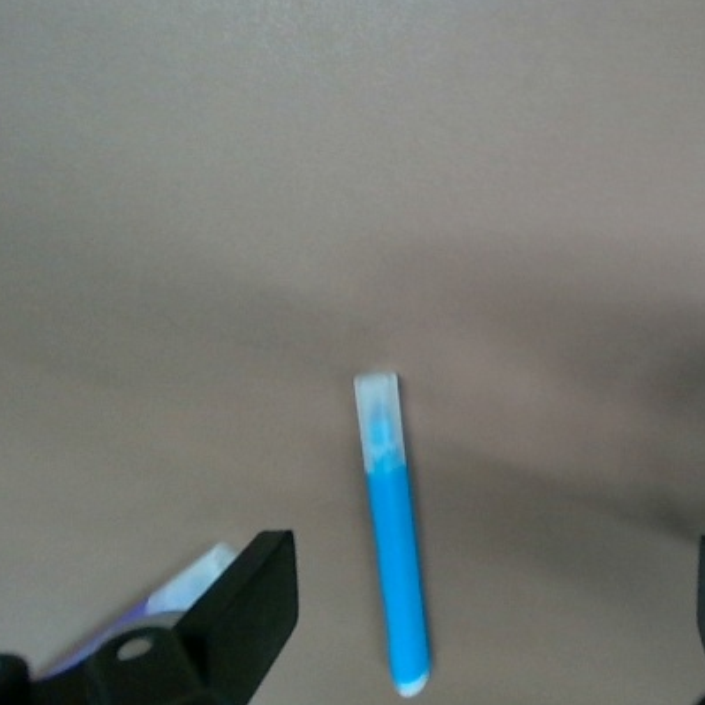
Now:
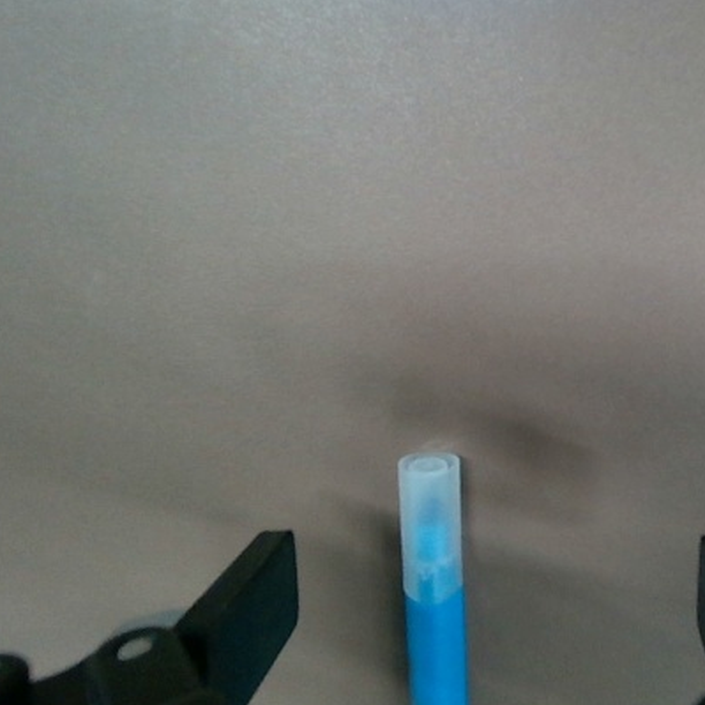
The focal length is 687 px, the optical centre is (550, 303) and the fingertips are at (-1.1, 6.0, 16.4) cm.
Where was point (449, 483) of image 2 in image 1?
[390, 392]
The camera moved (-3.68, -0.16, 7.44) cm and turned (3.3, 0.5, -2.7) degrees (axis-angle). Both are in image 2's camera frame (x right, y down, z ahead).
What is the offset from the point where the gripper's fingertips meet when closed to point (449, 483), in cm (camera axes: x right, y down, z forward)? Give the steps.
Same point in image 1: (390, 392)
Lens distortion: small
Without the rotation = (390, 392) rotated by (-3.3, -0.5, 2.7) degrees = (377, 425)
Parallax in x = 377 - 449 = -72 px
Pixels from centre = 377 - 550 = -173 px
Depth = (focal length * move right - pixels from centre * move ahead) / parallax = (687 * (-3.68) - (-173) * 7.44) / (-72) = (-2528.16 - (-1287.12)) / (-72) = -1241.04 / (-72) = 17.2 cm
Right of the camera = (x - centre x) * depth / focal length = (449 - 550) * 17.2 / 687 = -2.5 cm
Down from the camera = (y - centre y) * depth / focal length = (483 - 303) * 17.2 / 687 = 4.5 cm
From the fingertips = (right, down, depth) - fingertips = (-2.5, 4.5, 17.2) - (-1.1, 6.0, 16.4) = (-1.4, -1.5, 0.8) cm
Would the fingertips close on that exact spot? maybe
